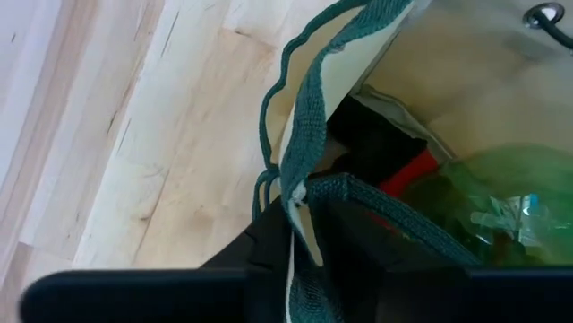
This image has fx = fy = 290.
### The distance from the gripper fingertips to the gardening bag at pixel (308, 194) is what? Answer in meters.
0.020 meters

